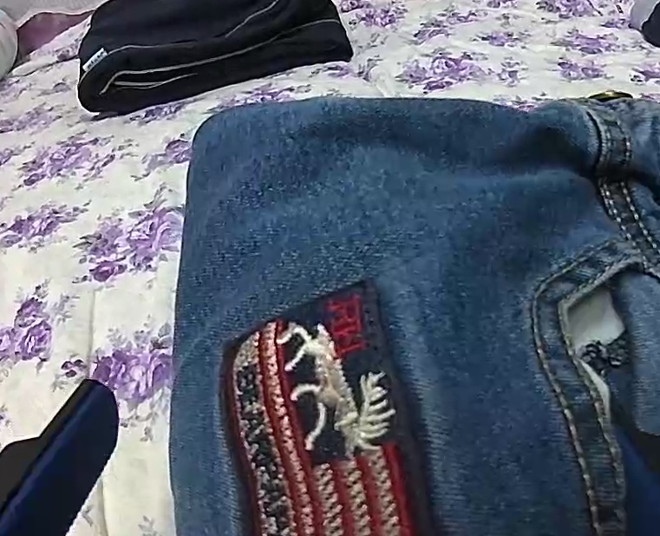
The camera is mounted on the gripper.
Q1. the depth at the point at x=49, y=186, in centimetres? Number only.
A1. 34.0

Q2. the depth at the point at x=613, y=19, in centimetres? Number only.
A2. 47.9

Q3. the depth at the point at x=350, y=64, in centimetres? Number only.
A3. 44.6

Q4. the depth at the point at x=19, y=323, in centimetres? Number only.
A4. 22.5

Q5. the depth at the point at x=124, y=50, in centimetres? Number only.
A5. 40.6

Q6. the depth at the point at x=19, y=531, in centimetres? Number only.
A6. 6.5

